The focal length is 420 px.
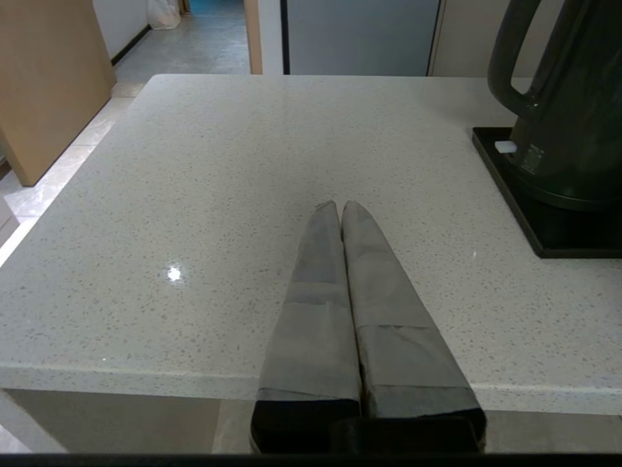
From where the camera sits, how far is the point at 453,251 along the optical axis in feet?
1.437

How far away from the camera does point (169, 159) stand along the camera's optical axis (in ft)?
1.834

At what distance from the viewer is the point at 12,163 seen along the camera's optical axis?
1.653 meters

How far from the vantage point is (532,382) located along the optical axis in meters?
0.333

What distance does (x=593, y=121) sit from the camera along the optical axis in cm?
42.3

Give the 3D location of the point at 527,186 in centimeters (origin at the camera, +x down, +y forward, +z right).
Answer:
(-5.4, 49.2, 25.0)

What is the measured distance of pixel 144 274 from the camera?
0.410m

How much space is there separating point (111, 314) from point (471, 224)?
15.01 inches

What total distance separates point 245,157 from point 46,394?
1.145 feet

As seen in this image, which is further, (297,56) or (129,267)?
(297,56)

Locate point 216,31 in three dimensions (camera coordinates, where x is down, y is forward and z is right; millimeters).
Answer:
(-1457, 3011, -687)

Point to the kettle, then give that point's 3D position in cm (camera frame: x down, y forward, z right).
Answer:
(597, 97), at (-13.1, 41.1, 27.6)

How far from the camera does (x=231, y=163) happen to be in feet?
1.804

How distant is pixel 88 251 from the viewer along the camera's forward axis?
0.432 m

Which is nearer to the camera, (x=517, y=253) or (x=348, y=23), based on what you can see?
(x=517, y=253)

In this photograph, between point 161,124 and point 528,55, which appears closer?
point 161,124

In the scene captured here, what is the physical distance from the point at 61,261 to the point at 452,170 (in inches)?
18.38

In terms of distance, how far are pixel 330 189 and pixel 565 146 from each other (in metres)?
0.258
